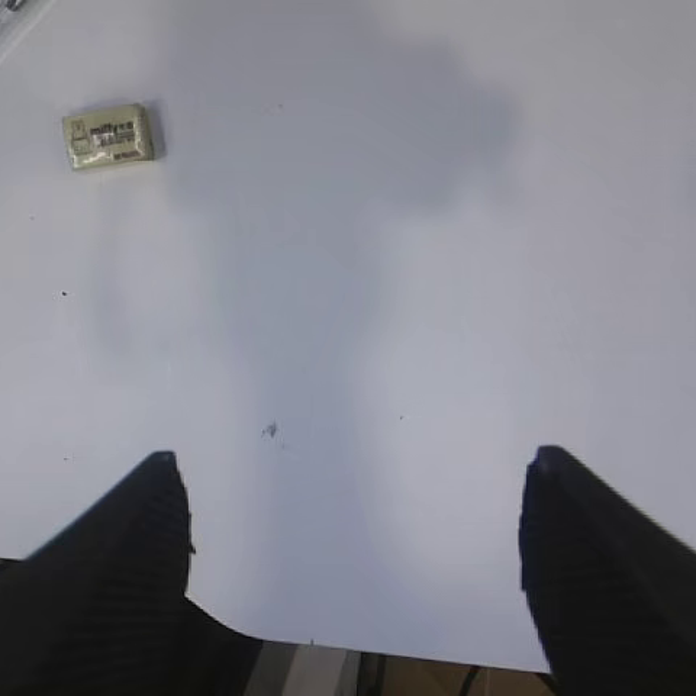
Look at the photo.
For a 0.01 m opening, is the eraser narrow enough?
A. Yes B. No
B
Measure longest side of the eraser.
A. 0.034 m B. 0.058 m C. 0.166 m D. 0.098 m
A
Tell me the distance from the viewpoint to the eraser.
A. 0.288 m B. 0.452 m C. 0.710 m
A
